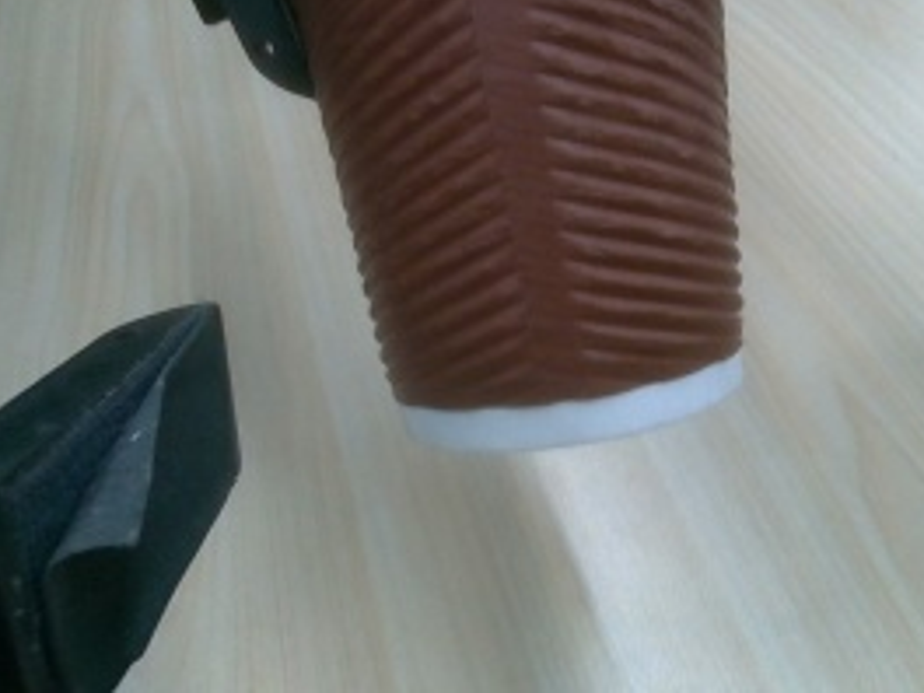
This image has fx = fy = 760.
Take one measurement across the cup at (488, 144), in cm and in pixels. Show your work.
Real size: about 5.9 cm
Edge pixels: (332, 155), (727, 129)
Size in pixels = sqrt((727 - 332)^2 + (155 - 129)^2) = 396 px
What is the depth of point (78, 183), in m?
0.258
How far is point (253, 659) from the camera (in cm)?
16.6
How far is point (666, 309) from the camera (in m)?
0.107
